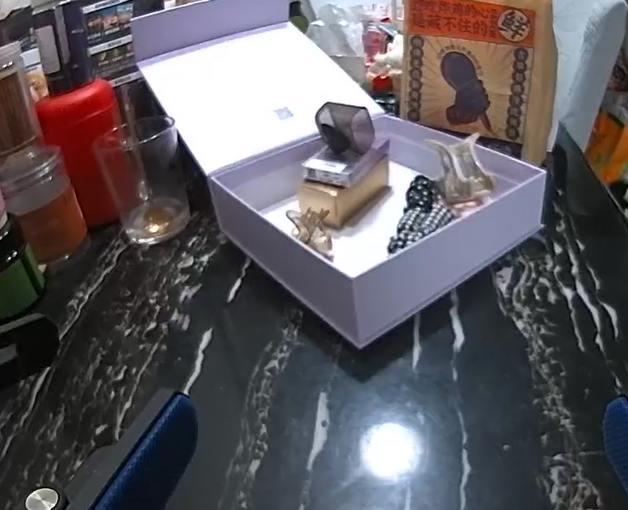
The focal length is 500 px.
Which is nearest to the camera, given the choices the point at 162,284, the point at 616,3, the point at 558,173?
the point at 162,284

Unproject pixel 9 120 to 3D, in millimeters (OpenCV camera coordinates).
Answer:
(-308, -127, 415)

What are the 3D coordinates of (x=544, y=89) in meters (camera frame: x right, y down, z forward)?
(0.226, -0.168, 0.441)

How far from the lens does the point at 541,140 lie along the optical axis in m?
0.478

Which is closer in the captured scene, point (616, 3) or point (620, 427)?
point (620, 427)

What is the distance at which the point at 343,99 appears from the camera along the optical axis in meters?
0.554

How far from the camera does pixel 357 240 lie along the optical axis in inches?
17.42

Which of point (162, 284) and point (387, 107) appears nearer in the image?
point (162, 284)

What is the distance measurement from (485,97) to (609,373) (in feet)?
1.011

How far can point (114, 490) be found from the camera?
0.079m

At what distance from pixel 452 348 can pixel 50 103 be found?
1.508ft

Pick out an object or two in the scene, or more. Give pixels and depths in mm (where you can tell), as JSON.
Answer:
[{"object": "small smoky translucent case", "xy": [345, 136], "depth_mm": 445}, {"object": "black-and-white checked fabric scrunchie", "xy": [424, 221]}]

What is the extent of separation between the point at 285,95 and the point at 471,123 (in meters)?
0.209

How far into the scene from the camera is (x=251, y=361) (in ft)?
1.122

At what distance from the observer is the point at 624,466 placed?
0.088 meters

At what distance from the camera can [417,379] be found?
0.308 meters

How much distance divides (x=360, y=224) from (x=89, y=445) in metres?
0.304

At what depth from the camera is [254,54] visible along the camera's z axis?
0.583 m
